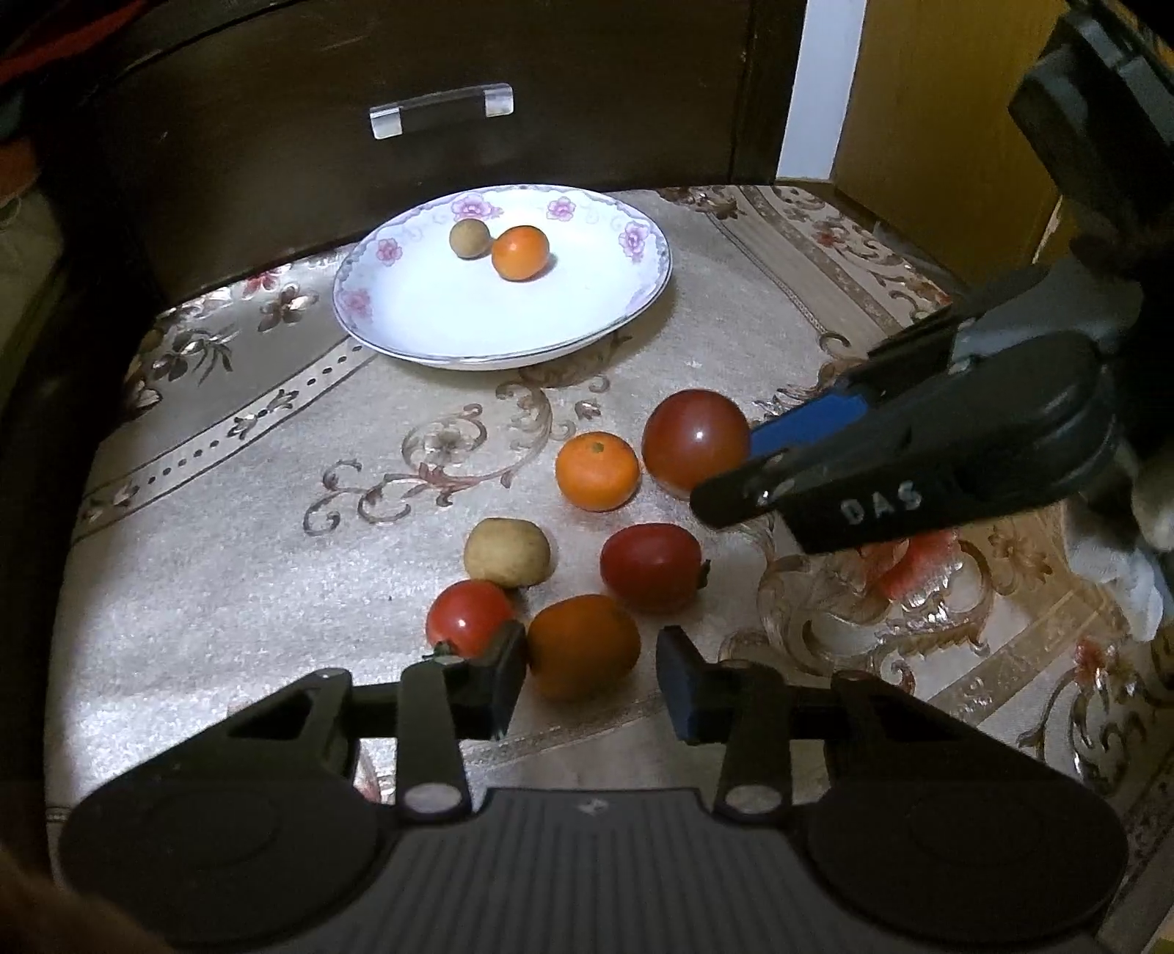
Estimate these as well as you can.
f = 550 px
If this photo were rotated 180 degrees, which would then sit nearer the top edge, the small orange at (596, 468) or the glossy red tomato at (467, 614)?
the glossy red tomato
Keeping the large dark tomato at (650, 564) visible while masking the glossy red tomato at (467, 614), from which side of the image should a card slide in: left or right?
left
